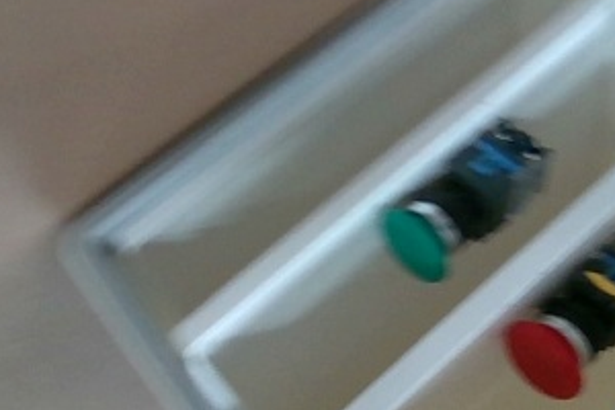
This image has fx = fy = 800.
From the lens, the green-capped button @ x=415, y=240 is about 0.34 meters away.
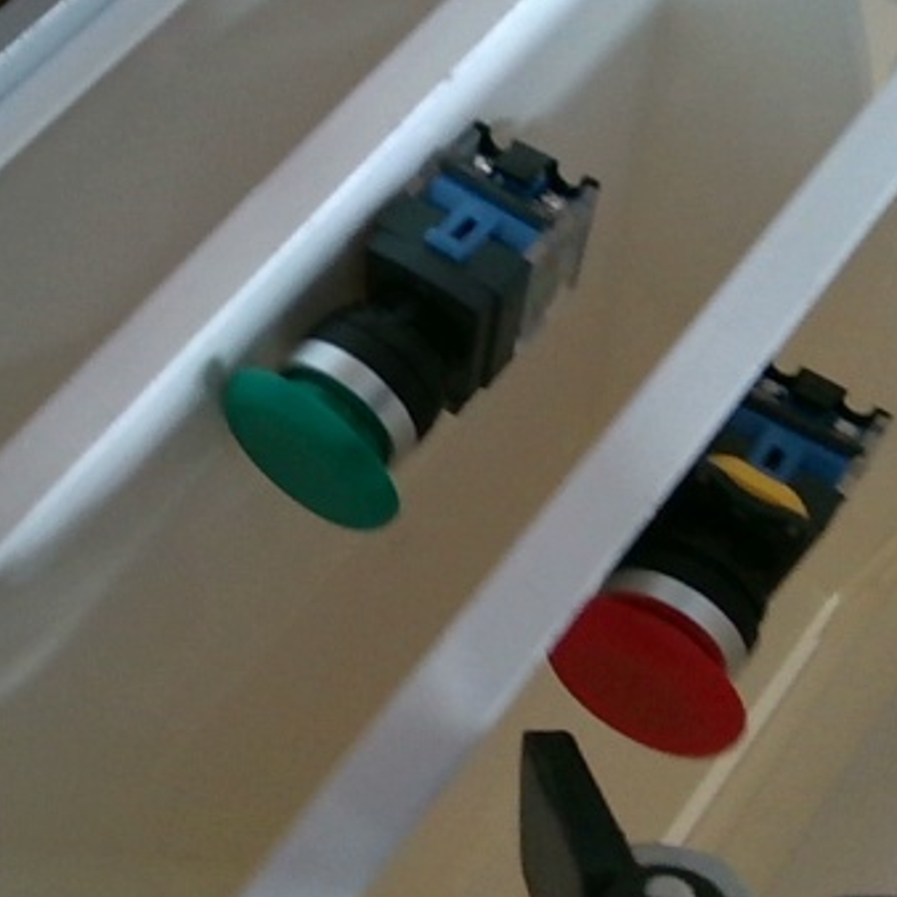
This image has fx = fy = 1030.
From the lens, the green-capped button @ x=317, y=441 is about 0.17 meters away.
